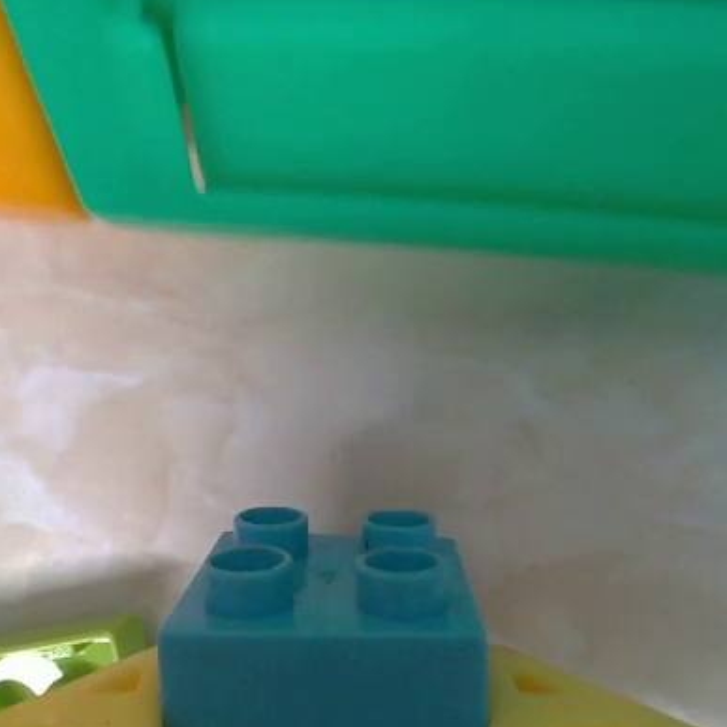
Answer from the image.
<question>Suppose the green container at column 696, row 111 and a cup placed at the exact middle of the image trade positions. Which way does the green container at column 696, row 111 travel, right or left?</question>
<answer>Left.</answer>
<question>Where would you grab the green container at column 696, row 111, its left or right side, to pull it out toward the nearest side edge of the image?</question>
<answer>Right.</answer>
